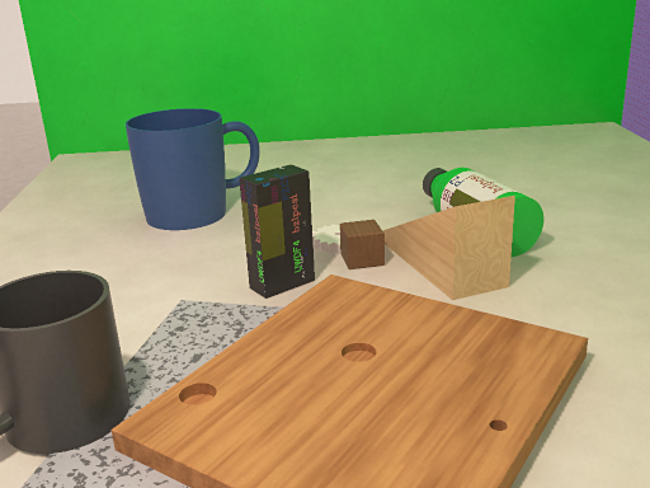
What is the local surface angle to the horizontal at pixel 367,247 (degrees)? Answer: About 90 degrees.
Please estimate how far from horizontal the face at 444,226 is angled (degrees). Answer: About 90 degrees.
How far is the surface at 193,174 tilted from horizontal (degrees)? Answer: About 87 degrees.
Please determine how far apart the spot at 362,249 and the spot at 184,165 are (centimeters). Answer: About 19.4 cm.
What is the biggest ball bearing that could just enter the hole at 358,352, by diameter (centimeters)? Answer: About 2.2 cm.
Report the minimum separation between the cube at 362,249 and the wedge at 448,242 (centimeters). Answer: About 1.4 cm.
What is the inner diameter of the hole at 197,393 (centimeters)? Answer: About 2.2 cm.
